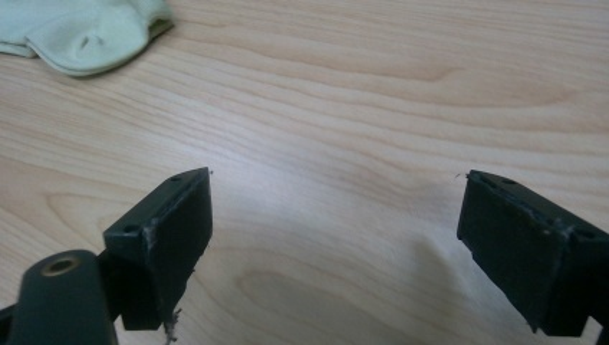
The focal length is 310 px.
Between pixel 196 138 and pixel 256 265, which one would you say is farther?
pixel 196 138

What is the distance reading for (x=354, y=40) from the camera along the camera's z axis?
6.87 inches

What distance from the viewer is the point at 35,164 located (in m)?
0.148

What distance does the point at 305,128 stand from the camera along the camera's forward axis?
0.477ft

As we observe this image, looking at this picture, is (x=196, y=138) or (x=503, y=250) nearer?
(x=503, y=250)

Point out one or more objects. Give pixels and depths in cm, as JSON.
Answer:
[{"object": "sock", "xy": [79, 28], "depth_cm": 19.7}]

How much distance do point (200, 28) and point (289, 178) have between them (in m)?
0.124

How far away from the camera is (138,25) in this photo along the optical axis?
184 mm

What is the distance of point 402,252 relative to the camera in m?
0.113

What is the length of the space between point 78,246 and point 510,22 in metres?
0.240

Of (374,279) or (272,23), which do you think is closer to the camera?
(374,279)

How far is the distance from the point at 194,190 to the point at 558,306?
0.087 meters

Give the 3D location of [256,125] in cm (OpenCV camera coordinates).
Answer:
(-2.3, -2.2, 14.9)

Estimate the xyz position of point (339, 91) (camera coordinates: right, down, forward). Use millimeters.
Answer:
(18, -40, 156)

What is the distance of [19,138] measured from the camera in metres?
0.157

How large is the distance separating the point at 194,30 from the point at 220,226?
0.433 feet

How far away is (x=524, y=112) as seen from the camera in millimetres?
140

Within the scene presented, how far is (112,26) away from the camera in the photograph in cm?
19.0
